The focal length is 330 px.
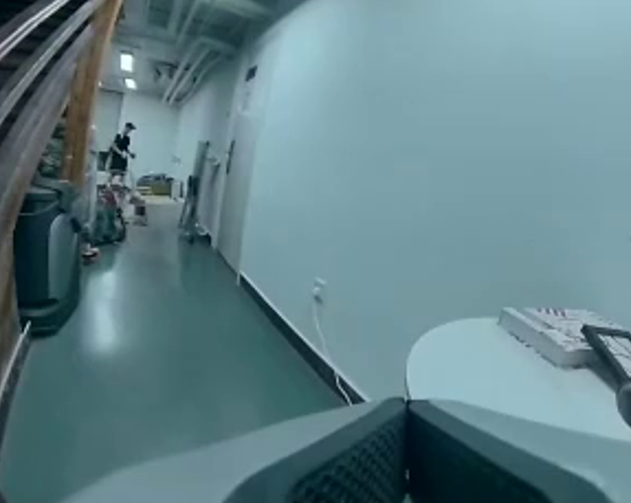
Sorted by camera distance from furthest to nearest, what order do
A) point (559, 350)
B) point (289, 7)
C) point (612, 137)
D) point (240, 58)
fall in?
point (240, 58) → point (289, 7) → point (612, 137) → point (559, 350)

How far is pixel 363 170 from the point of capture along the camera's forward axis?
1.35 meters

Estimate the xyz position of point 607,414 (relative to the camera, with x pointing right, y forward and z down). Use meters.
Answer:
(0.338, 0.277, 0.207)

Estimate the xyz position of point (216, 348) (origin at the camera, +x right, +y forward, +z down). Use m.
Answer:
(-0.532, 1.758, 0.506)

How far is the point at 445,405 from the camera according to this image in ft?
0.30

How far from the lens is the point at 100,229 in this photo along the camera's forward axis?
118.55 inches

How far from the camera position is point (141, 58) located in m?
4.02

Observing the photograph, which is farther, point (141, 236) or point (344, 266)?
point (141, 236)

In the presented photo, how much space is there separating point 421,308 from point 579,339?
65.1cm

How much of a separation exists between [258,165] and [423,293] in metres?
1.82

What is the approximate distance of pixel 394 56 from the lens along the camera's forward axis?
47.69 inches

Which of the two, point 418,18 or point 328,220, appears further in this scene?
point 328,220

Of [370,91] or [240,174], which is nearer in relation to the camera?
[370,91]

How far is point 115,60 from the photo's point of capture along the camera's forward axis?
389.2 centimetres

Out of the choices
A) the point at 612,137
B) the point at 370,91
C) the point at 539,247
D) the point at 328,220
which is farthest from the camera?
the point at 328,220

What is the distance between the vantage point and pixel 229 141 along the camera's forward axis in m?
3.26

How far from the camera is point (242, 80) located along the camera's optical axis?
312.6 centimetres

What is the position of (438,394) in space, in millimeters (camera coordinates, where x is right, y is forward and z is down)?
(131, 336, 163)

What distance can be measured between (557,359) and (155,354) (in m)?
1.70

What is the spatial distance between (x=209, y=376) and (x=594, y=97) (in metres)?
1.76

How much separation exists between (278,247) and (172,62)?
11.983 ft

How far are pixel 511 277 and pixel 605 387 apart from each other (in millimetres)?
473

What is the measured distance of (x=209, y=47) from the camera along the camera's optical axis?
3.48 metres
